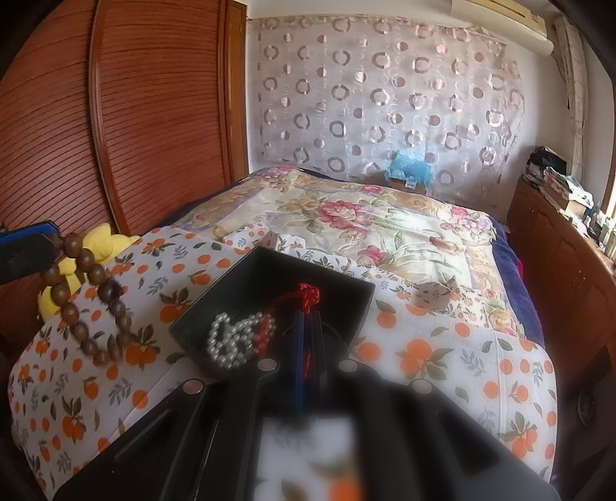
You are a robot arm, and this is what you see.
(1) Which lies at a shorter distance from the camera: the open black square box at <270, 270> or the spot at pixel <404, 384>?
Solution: The spot at pixel <404, 384>.
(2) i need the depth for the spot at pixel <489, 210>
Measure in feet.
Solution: 5.0ft.
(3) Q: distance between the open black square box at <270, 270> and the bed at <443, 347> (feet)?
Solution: 0.7ft.
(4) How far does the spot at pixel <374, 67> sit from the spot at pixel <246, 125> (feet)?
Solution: 4.2ft.
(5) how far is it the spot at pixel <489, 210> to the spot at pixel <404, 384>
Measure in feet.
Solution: 6.7ft.
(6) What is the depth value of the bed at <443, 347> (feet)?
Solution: 0.7ft.
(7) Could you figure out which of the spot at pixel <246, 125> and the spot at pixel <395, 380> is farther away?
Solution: The spot at pixel <246, 125>.
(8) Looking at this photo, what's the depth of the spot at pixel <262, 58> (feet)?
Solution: 5.0ft.
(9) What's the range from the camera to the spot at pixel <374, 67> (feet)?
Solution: 4.3ft.
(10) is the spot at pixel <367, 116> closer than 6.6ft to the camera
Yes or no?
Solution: Yes.
